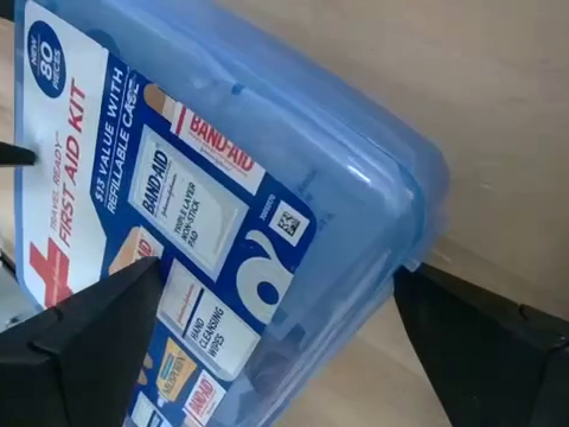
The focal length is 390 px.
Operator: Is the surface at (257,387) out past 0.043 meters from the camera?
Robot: Yes.
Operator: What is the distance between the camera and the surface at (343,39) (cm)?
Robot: Roughly 8.3 centimeters.
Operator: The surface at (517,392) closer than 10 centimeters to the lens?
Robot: Yes.
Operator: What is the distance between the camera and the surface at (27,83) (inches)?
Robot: Roughly 4.7 inches.
